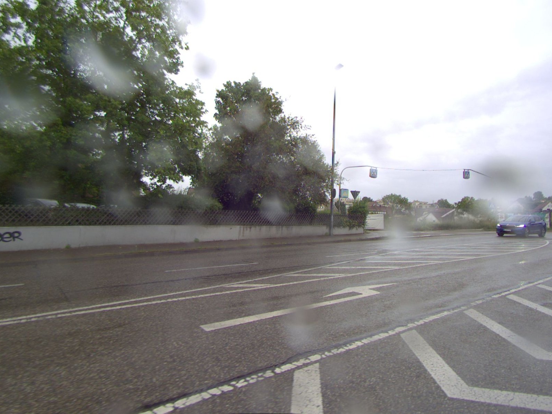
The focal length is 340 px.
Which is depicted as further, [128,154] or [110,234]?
[128,154]

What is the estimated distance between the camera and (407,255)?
1230cm

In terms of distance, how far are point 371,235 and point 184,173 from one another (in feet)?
37.4

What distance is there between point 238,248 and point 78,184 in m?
7.00

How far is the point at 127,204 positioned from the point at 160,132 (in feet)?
14.2

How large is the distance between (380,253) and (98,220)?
1197 centimetres

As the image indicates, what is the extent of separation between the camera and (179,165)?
15.3m

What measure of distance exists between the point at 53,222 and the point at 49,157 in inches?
92.4

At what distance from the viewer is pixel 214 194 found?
73.2 feet

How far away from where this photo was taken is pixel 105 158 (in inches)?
599

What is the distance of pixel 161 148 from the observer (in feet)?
44.8

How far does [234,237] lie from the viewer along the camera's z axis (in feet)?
55.9

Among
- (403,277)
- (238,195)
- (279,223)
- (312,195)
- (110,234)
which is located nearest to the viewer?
(403,277)

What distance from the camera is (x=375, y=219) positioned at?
138 ft

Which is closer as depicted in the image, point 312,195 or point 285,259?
point 285,259

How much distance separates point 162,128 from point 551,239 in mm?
22684

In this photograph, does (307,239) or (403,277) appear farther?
(307,239)

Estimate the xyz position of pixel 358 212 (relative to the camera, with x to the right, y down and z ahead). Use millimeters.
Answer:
(5769, 362, 24069)

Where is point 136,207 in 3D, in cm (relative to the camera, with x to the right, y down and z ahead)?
(-598, 2, 1435)

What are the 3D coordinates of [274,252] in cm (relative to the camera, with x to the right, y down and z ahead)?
(-5, 161, 1246)

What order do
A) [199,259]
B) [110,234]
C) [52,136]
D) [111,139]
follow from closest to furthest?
[199,259]
[52,136]
[110,234]
[111,139]

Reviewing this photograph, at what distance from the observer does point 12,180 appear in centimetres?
1335

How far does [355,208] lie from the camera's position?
2413 cm
